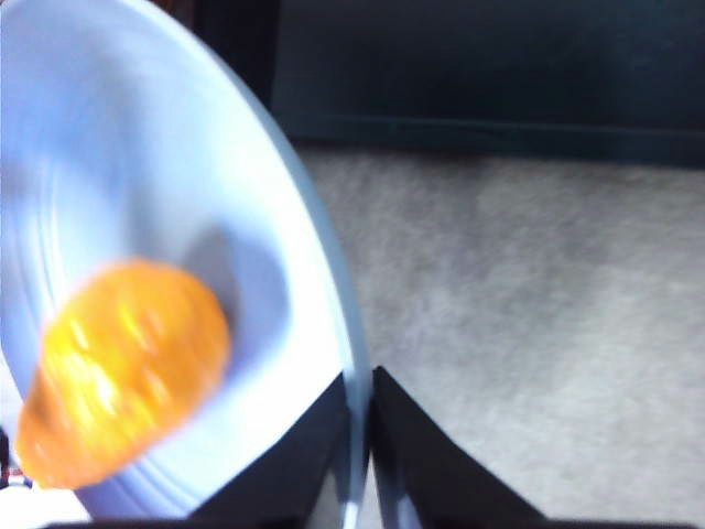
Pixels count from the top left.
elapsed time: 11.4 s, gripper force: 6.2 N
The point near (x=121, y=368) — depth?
5.3 inches.
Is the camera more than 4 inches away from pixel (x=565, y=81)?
Yep.
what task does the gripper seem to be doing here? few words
holding or moving a dish
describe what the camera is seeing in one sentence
A close, blurry view of a tilted pale dish with a shiny orange item in it, above a mottled grey surface with a dark panel along the top and black gripper fingers at the bottom.
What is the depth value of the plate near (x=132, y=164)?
5.9 inches.
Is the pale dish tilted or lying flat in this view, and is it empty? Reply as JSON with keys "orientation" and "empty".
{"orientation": "tilted", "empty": false}
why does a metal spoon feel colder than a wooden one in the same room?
Metal conducts heat away from your hand faster than wood does.
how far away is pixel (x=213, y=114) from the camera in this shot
4.9 inches.
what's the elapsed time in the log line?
11.4 s
